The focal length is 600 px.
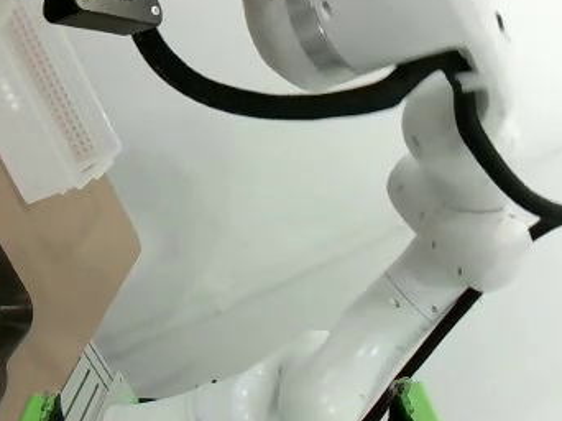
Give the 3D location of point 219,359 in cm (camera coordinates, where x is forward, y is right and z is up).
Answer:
(180.7, -18.6, -46.1)

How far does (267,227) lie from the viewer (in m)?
1.659

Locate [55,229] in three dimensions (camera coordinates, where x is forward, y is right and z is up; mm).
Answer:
(703, -278, -23)

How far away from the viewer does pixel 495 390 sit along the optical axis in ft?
6.067

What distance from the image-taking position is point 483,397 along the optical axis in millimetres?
1855

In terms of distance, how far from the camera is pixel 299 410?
2.610ft

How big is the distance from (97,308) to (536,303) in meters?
1.481

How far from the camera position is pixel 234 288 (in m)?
1.725

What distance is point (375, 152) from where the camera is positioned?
5.242ft

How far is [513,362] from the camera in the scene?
1822mm

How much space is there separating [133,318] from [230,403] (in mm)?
948

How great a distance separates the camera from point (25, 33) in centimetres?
73.8

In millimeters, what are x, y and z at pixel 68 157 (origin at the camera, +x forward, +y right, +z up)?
(645, -239, 61)

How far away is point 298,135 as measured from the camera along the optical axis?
5.153ft

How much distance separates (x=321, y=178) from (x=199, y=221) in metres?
0.355

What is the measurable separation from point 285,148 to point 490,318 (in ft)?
2.731

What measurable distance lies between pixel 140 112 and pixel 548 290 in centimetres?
133.1
